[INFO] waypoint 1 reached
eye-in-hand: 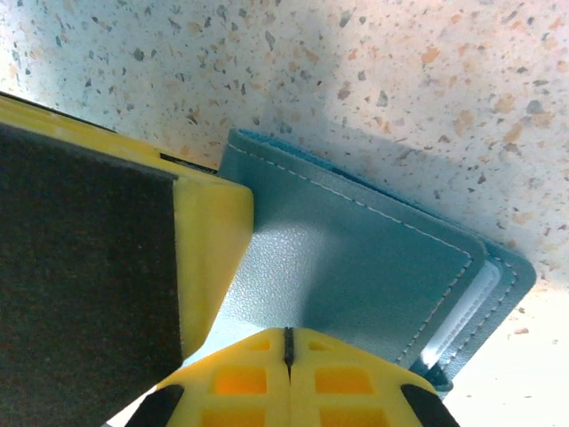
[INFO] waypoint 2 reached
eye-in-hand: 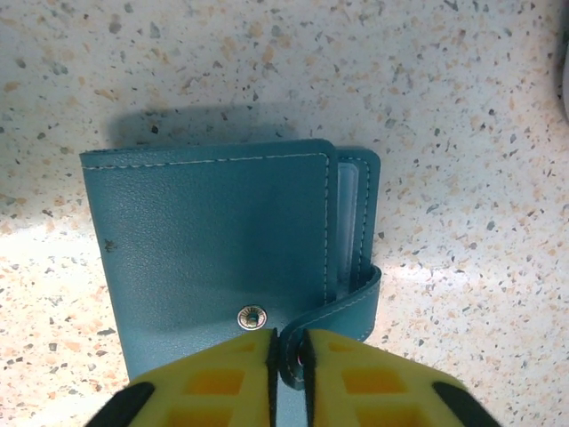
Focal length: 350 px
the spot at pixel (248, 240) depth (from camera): 0.096m
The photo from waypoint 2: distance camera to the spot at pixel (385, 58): 0.106m
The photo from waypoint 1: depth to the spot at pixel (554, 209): 0.083m
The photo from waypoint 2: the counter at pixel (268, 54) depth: 0.099m
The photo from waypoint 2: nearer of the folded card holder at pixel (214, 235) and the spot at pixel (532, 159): the folded card holder at pixel (214, 235)
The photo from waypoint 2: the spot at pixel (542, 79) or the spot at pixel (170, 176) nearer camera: the spot at pixel (170, 176)
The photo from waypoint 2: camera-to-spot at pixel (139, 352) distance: 0.105m
